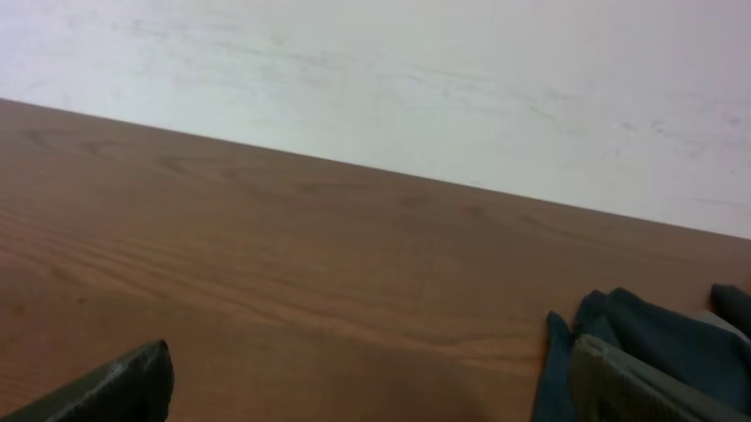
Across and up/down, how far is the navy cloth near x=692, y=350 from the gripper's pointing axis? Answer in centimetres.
Right by 26.9cm; down by 16.3cm
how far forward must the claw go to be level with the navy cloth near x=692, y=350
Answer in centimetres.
About 18.9cm
